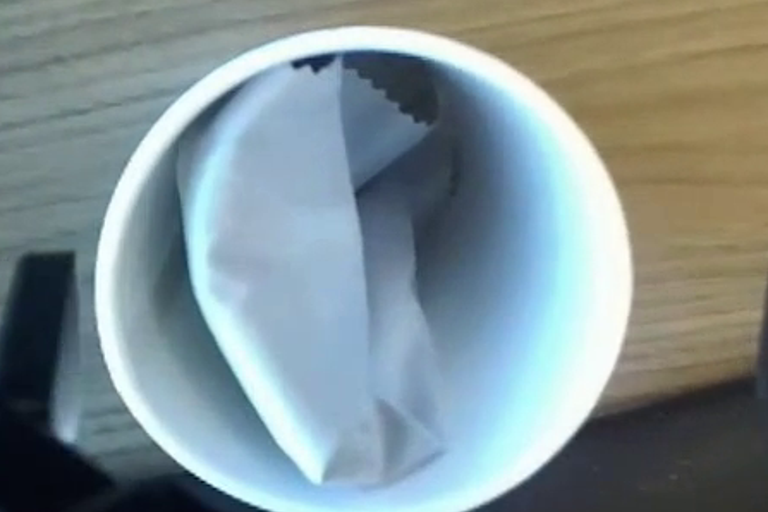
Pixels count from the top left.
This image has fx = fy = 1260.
Query: Which direction, right or left, gets the cup over to the crumpled white wrapper?
1) left
2) right
Result: 1
Query: In terms of width, is the cup larger than 5 in?
1) Yes
2) No
Result: 2
